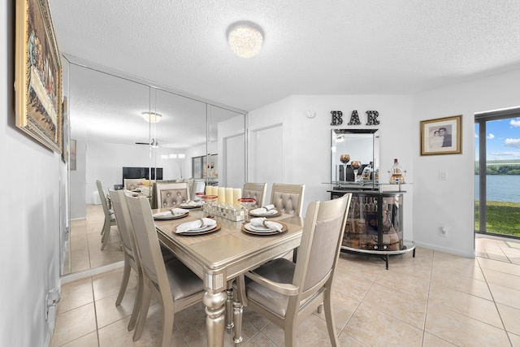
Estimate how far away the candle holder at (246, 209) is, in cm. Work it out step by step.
Edge pixels: (246, 197), (246, 222)
Physical size ~ 21.6 cm
Apparent size = 222 - 197 = 25 px
Focal length ~ 190 px
Depth = focal length * physical size / apparent size = 190 * 21.6 / 25 = 164.2 cm
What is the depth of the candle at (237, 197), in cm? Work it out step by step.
Edge pixels: (235, 188), (235, 204)
Physical size ~ 14.7 cm
Apparent size = 204 - 188 = 16 px
Depth = focal length * physical size / apparent size = 190 * 14.7 / 16 = 174.6 cm
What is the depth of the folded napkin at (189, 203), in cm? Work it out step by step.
Edge pixels: (179, 205), (202, 205)
Physical size ~ 25.9 cm
Apparent size = 202 - 179 = 23 px
Depth = focal length * physical size / apparent size = 190 * 25.9 / 23 = 214.0 cm
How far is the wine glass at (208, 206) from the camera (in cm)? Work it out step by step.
Edge pixels: (209, 195), (209, 217)
Physical size ~ 21.3 cm
Apparent size = 217 - 195 = 22 px
Depth = focal length * physical size / apparent size = 190 * 21.3 / 22 = 184.0 cm
